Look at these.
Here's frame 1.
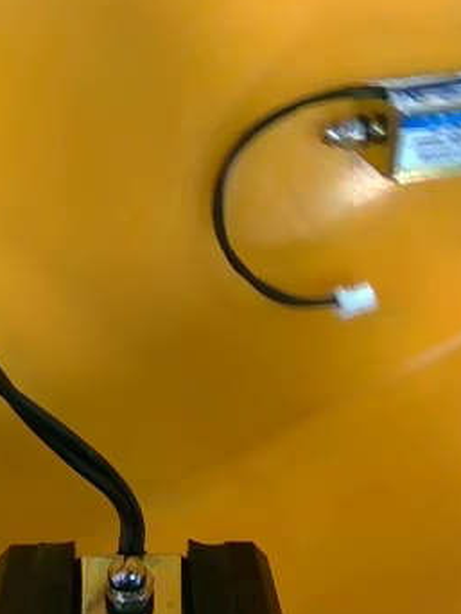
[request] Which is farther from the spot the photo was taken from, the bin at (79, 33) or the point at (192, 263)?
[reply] The point at (192, 263)
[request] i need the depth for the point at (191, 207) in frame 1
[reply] Approximately 0.141 meters
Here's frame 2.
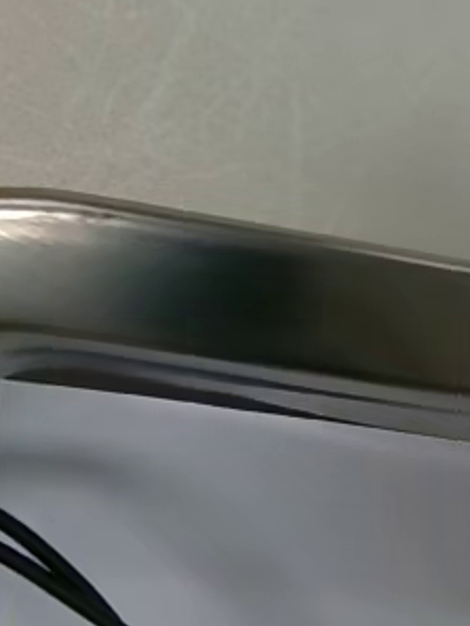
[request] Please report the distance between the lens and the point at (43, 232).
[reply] Approximately 0.075 meters
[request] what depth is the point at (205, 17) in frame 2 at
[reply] Approximately 0.103 meters
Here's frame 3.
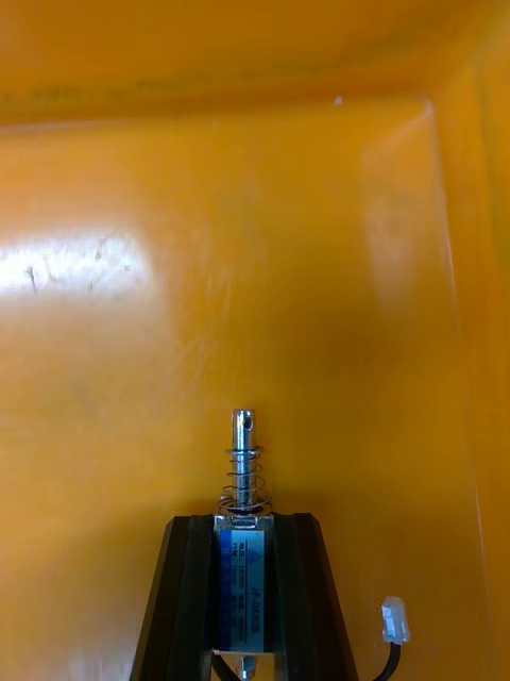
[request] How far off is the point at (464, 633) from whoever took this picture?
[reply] Approximately 0.117 meters
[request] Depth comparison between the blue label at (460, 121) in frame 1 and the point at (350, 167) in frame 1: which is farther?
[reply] The point at (350, 167) in frame 1
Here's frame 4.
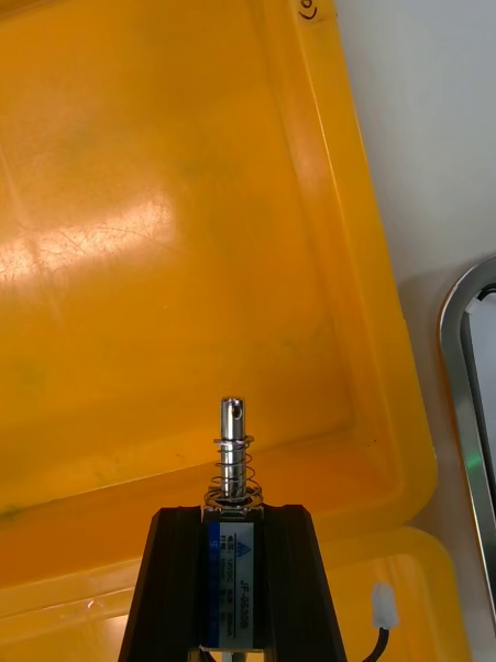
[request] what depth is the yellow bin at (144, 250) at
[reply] Approximately 0.238 meters
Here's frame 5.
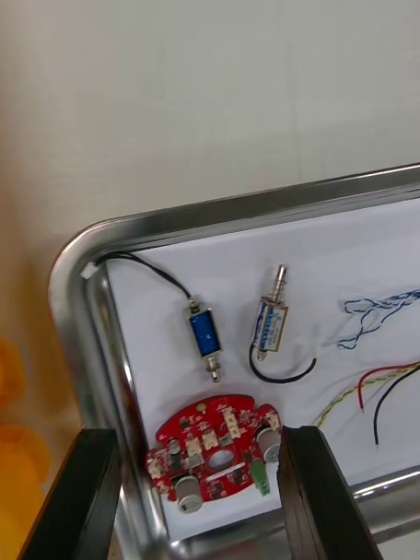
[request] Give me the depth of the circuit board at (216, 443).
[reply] Approximately 0.235 meters
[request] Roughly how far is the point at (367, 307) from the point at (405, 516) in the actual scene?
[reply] Approximately 0.160 meters
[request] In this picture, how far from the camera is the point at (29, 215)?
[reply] Approximately 0.195 meters
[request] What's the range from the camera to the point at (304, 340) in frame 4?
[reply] Approximately 0.251 meters
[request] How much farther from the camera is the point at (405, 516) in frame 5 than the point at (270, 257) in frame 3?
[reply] 0.161 meters
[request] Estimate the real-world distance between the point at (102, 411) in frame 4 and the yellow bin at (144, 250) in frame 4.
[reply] Approximately 0.101 meters
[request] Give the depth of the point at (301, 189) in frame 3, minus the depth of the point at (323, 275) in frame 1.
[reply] -0.048 meters
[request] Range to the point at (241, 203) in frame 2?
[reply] Approximately 0.105 meters
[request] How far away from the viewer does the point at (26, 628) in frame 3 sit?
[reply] Approximately 0.105 meters
